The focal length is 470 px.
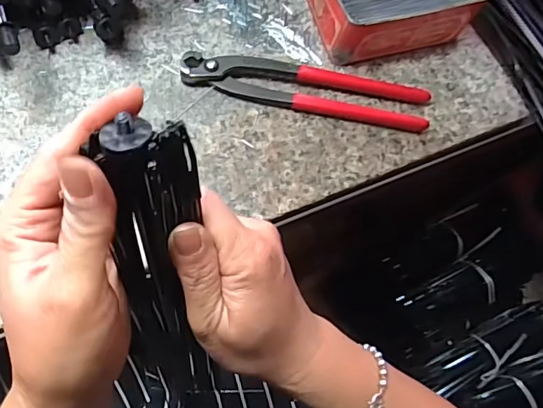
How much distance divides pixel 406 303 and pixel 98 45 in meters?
0.776

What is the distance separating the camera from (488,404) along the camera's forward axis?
3.212 feet

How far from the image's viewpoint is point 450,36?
0.424 metres

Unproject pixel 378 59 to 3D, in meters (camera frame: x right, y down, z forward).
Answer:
(0.085, -0.119, 0.417)

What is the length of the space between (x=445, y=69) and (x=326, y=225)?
2.150 ft

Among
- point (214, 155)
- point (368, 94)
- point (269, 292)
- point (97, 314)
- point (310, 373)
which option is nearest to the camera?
point (97, 314)

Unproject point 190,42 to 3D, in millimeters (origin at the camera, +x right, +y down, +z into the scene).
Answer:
(-71, -136, 399)

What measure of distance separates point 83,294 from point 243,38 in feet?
1.000

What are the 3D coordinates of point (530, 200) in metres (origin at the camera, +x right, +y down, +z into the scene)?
(0.489, -0.004, 1.013)

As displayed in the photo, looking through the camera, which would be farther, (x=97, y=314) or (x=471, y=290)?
(x=471, y=290)

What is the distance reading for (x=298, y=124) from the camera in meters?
0.389

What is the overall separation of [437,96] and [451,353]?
28.93 inches

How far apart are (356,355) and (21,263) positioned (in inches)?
7.56

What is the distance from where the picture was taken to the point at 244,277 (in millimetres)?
215

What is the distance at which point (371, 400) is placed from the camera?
0.268 metres

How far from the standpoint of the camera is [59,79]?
36.8cm

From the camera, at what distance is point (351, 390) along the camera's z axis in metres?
0.263

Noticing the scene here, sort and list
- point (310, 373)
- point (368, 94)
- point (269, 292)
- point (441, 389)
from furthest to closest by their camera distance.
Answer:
point (441, 389) > point (368, 94) > point (310, 373) > point (269, 292)

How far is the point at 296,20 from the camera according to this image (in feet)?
1.382

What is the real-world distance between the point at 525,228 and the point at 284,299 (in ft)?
3.078

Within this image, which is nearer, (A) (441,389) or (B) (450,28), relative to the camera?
(B) (450,28)

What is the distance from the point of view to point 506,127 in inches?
16.58

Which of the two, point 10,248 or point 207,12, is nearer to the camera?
point 10,248
